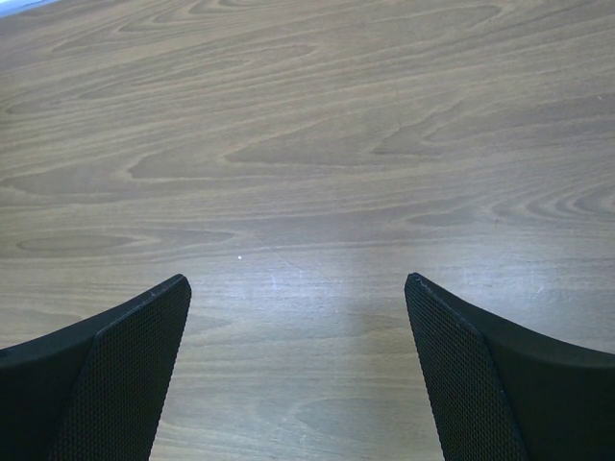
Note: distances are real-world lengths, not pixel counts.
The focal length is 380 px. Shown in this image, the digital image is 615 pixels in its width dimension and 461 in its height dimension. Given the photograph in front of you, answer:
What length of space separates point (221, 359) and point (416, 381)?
15.2cm

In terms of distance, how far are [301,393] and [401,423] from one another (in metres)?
0.074

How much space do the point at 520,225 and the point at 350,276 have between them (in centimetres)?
12.4

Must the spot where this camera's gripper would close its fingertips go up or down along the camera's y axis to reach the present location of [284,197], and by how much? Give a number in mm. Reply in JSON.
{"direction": "up", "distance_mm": 49}

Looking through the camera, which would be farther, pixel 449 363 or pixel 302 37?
pixel 302 37

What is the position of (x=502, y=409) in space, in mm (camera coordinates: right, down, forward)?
(38, 36, 75)

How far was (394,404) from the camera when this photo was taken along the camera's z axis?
0.260 m

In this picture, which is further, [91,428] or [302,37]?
[302,37]

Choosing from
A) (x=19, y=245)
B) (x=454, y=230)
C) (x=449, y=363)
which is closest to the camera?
(x=449, y=363)

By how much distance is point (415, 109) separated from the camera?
0.297 m

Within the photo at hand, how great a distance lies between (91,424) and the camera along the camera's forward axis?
0.084 metres

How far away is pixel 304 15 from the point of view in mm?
346

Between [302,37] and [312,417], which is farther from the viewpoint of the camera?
[302,37]

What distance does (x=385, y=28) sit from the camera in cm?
31.9

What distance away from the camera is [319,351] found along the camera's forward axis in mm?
282

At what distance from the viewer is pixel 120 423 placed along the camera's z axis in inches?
3.78

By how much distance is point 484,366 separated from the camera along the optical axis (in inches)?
3.23

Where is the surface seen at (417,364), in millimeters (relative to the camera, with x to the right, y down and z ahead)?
(74, 92, 261)

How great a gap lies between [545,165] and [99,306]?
0.391 meters

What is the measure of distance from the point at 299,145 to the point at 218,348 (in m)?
0.181

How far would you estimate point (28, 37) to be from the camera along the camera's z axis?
464mm

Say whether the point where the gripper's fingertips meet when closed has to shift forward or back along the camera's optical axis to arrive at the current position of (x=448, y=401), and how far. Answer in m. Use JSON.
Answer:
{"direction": "back", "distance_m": 0.044}

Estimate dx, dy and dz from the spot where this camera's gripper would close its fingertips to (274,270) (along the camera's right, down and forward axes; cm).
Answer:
(-2.3, 1.1, 15.7)

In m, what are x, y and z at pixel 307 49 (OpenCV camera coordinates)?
(-0.003, -0.165, 0.338)

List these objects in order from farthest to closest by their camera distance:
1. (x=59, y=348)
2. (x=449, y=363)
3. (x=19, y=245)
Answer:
1. (x=19, y=245)
2. (x=449, y=363)
3. (x=59, y=348)

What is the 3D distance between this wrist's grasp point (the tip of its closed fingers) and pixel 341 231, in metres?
0.151

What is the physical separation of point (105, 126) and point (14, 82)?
0.563 ft
